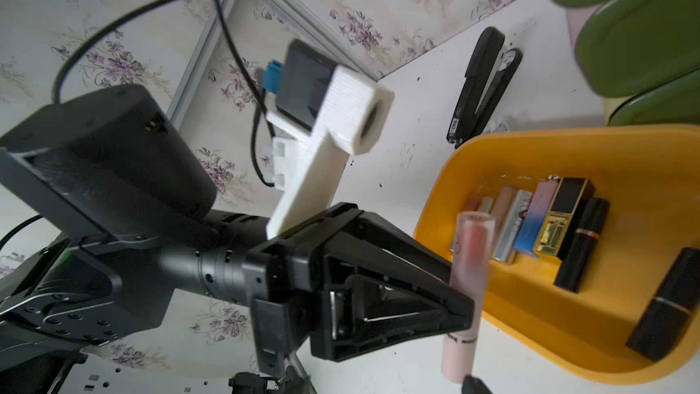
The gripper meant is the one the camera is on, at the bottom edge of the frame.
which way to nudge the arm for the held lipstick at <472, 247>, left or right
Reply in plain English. Relative to the gripper, the held lipstick at <472, 247> is on the right.
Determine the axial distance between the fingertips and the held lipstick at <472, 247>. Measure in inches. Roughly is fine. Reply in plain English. The forward offset of the held lipstick at <472, 247> from the gripper's fingertips along the gripper's axis is 2 in.
